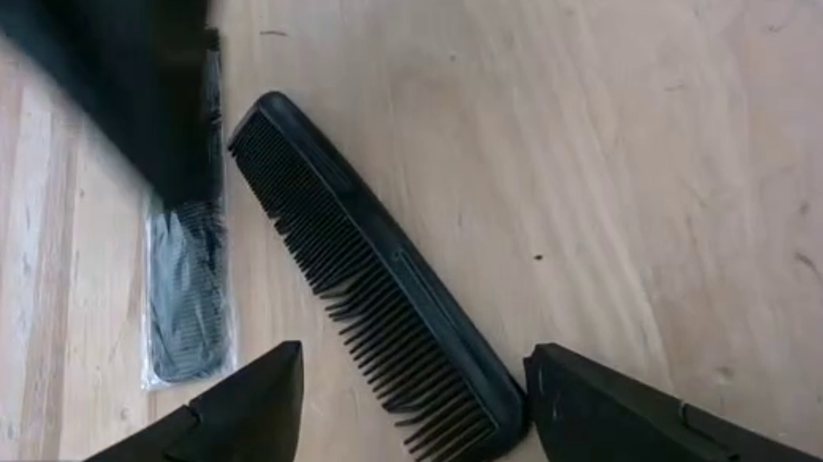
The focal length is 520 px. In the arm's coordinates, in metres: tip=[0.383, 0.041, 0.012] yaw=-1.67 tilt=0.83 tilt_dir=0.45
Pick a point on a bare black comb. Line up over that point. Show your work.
Bare black comb: pixel (377, 287)
Where the gripper would land: (430, 366)
Error right in the picture: about -0.013 m
Error up in the picture: about 0.021 m
Picture right, in the arm's axes = (cos(yaw), sin(yaw)) = (cos(-1.67), sin(-1.67)) = (-0.099, -0.995)
Picture up, in the arm's axes = (-sin(yaw), cos(yaw)) = (0.995, -0.099)
Move = error right * picture right + error up * picture up = -0.013 * (-0.099, -0.995) + 0.021 * (0.995, -0.099) = (0.022, 0.011) m
Goal = tip + move = (0.383, 0.041) + (0.022, 0.011) = (0.405, 0.052) m
Length of the move = sqrt(0.022^2 + 0.011^2) = 0.025 m
Lined up already (within 0.02 m)? 0.025 >= 0.02, so no
